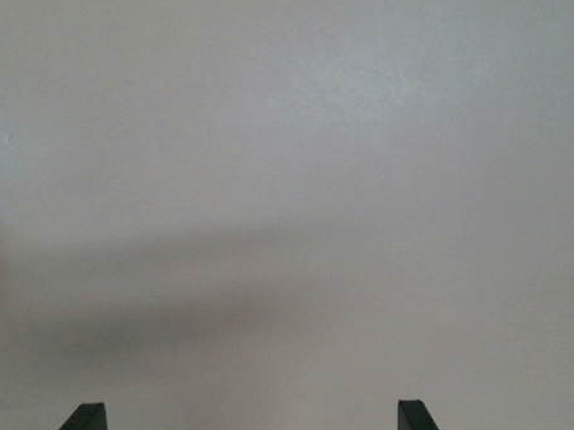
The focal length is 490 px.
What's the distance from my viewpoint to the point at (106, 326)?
Estimated at 0.632 m.
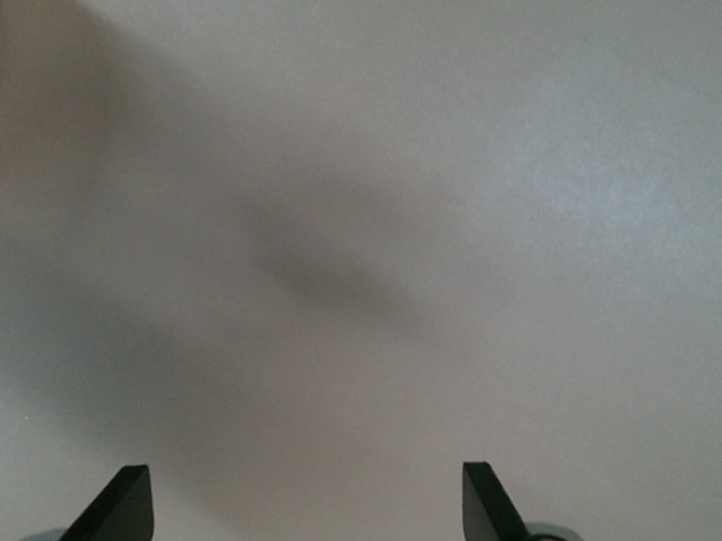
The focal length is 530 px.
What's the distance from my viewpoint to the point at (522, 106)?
Estimated at 0.303 m.
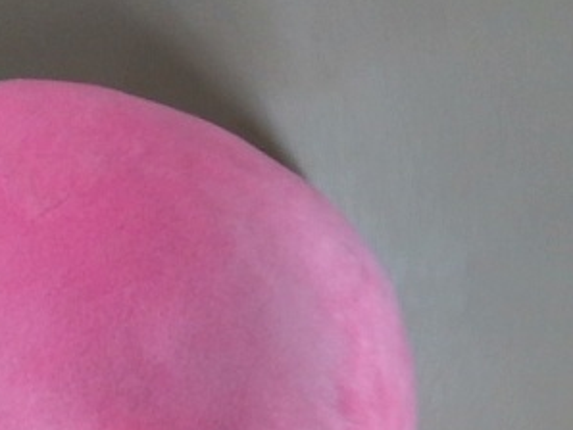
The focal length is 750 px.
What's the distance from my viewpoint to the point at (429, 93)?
Estimated at 0.311 m.
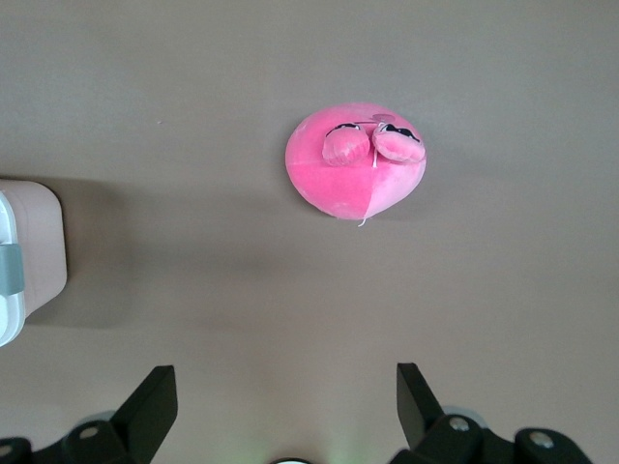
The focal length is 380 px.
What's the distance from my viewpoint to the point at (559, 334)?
Estimated at 0.634 m.
